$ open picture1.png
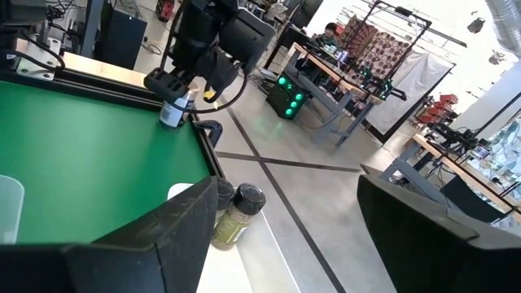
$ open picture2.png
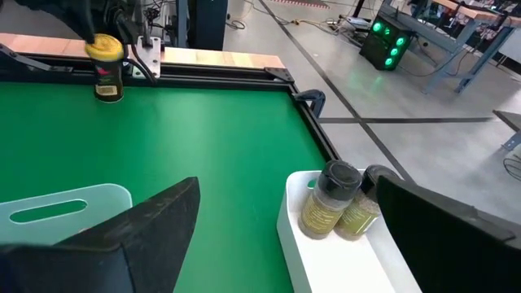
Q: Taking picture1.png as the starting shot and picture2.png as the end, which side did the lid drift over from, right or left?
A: left
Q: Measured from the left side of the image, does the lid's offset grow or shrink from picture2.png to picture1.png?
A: shrink
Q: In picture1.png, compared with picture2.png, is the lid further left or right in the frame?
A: left
